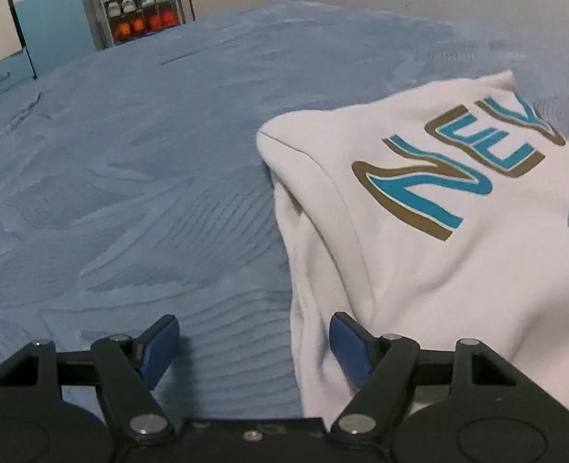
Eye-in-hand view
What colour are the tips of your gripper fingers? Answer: Dark blue
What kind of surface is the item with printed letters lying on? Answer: A blue cloth, like a bedspread
Of pixel column 280, row 348 and the textured blue bedspread at column 104, row 211, which lies nearer to the camera? Answer: pixel column 280, row 348
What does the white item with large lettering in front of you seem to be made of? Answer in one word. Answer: Fabric
Work out how far pixel column 426, row 50 is from the textured blue bedspread at column 104, row 211. (Unit: centimetres) Roughly is fine. Answer: 55
